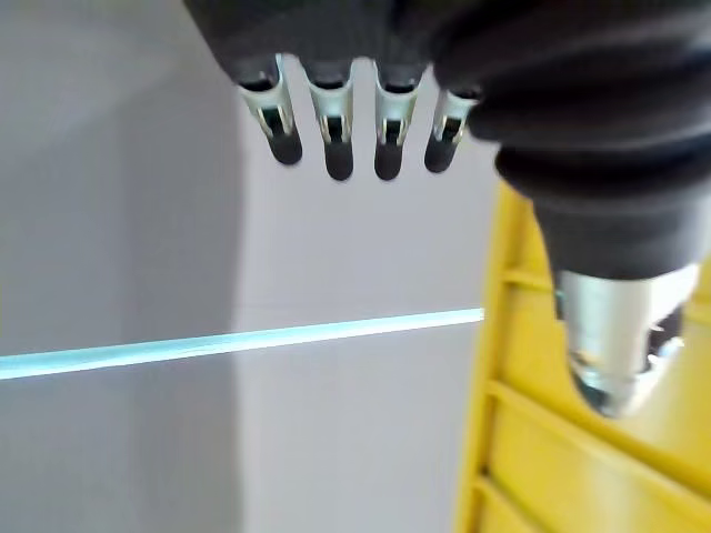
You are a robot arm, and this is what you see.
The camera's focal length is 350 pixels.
The estimated depth of the surface at (643, 139) from the camera is 0.089 meters.
The estimated depth of the surface at (228, 104) from the camera is 0.643 meters.
The estimated depth of the surface at (166, 57) from the camera is 0.601 meters.
The estimated depth of the surface at (612, 335) from the camera is 0.148 meters.
